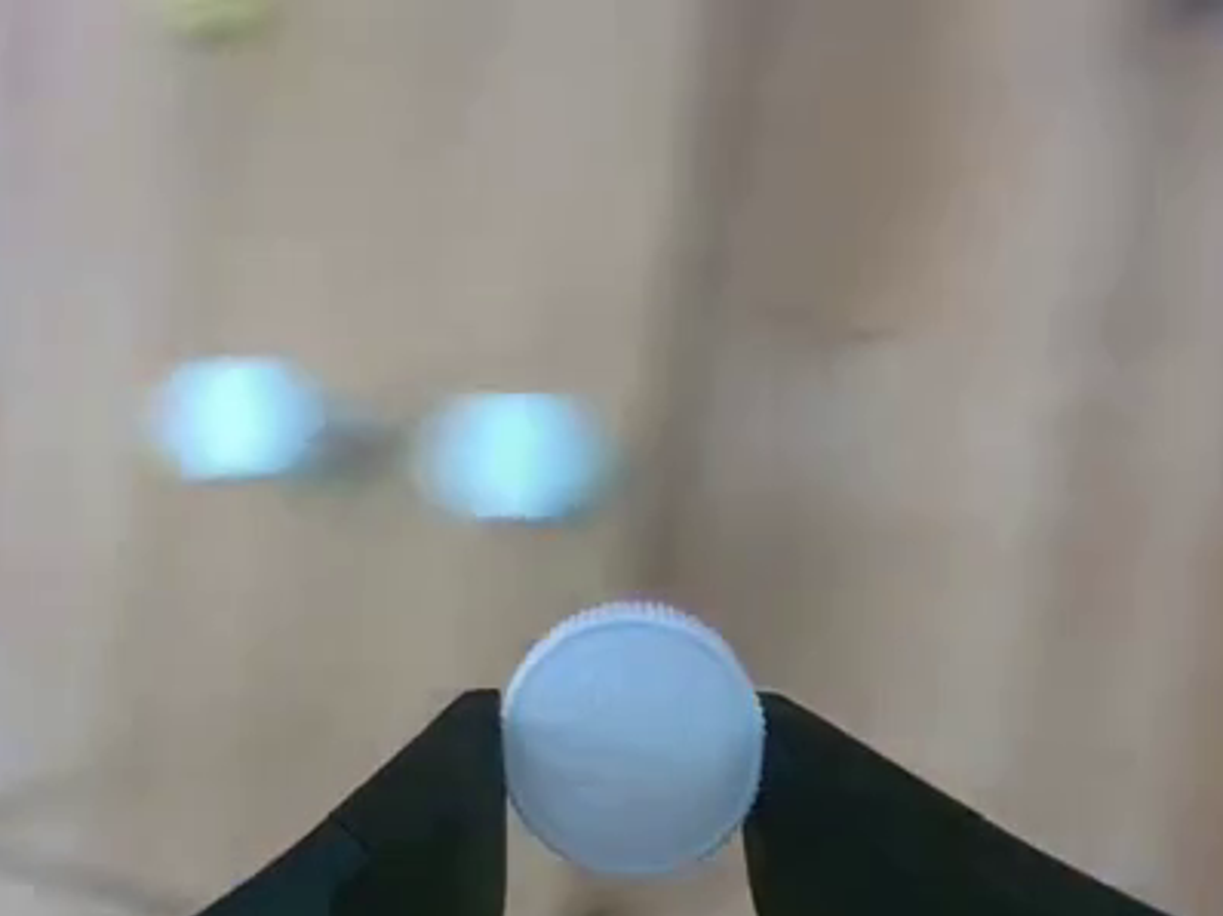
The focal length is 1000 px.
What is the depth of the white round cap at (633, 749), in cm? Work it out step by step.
Real span ≈ 2.7 cm
Edges: (633, 604), (633, 877)
Span in pixels = 877 - 604 = 273 px
Depth = focal length × real span / span in pixels = 1000 × 2.7 / 273 = 9.9 cm
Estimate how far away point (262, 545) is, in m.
0.28
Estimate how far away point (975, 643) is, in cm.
28.8
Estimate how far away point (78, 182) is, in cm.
28.2
